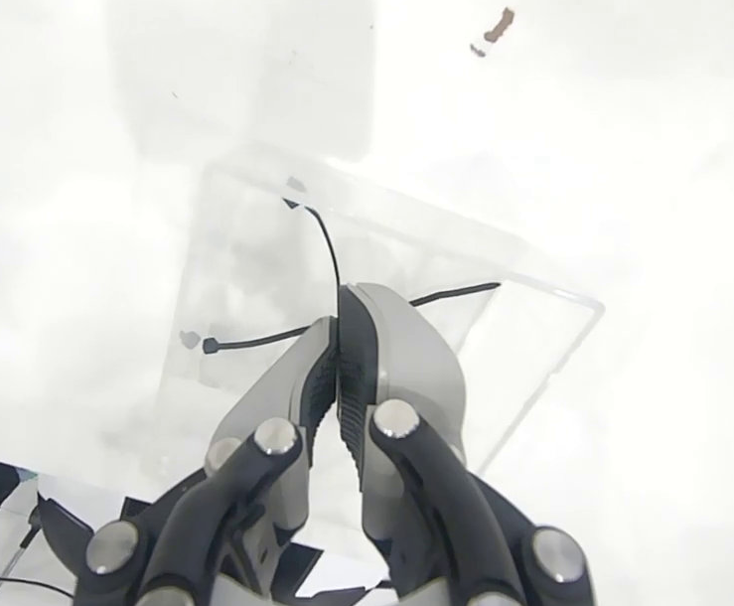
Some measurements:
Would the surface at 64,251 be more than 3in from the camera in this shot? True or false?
True
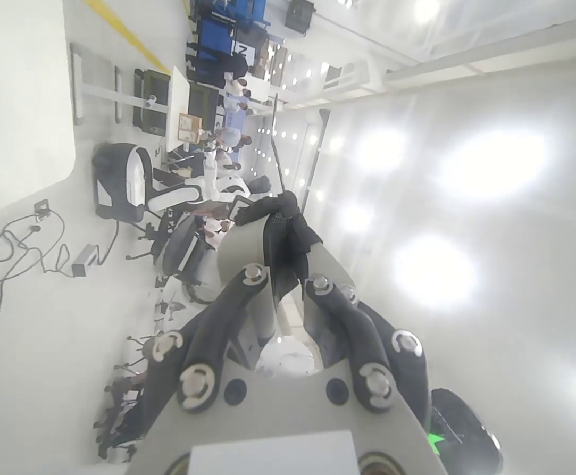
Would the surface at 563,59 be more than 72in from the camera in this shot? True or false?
True
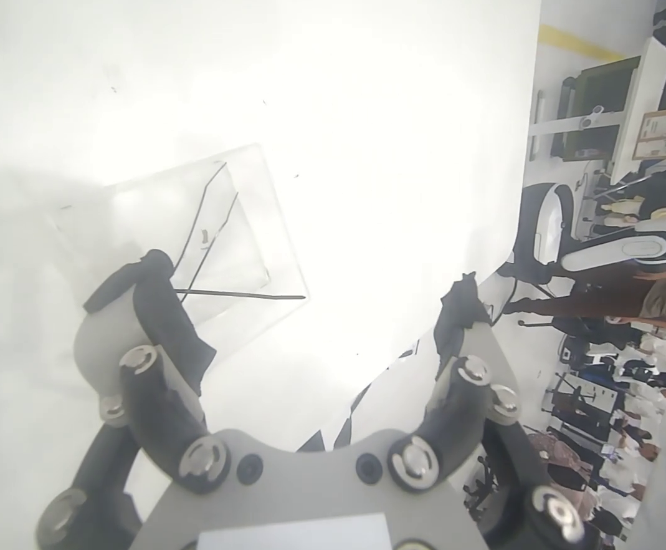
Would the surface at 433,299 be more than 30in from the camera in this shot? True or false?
False
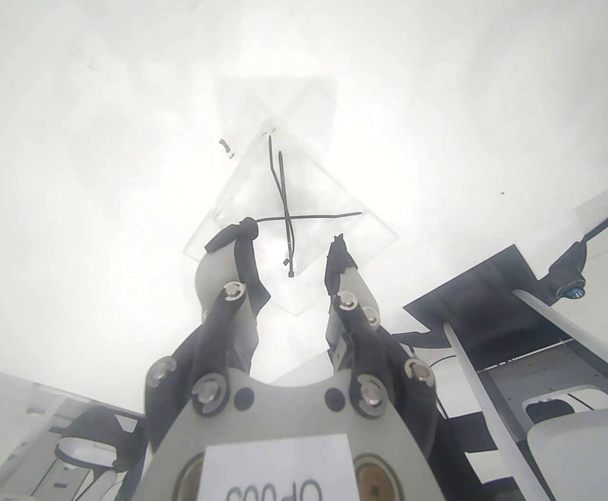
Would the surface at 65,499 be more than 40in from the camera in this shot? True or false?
True
